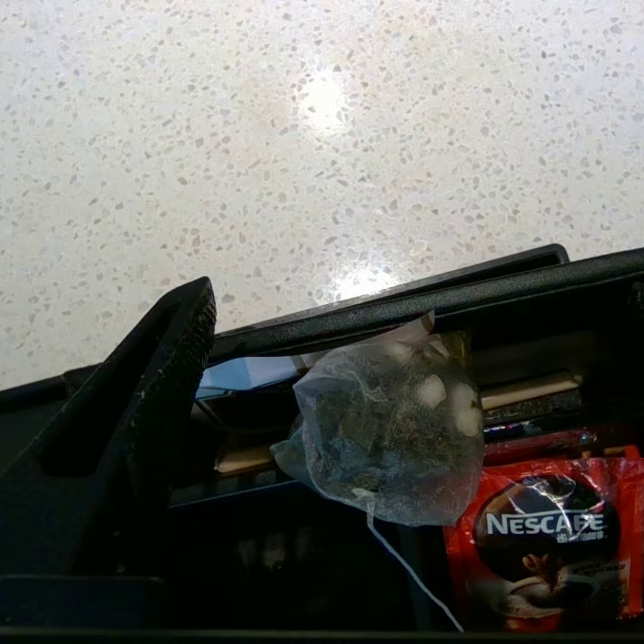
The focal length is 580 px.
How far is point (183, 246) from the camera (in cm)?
25.5
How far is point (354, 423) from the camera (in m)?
0.13
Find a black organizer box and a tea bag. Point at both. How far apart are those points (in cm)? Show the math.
Black organizer box: at (606, 278), depth ~ 14.6 cm
Tea bag: at (385, 444), depth ~ 13.2 cm
Difference across the image ~ 6.8 cm
Depth difference = 14.6 - 13.2 = 1.4 cm
Straight-line distance = sqrt(difference across the image**2 + depth difference**2) = sqrt(6.8**2 + 1.4**2) = 6.9 cm
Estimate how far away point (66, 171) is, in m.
0.26
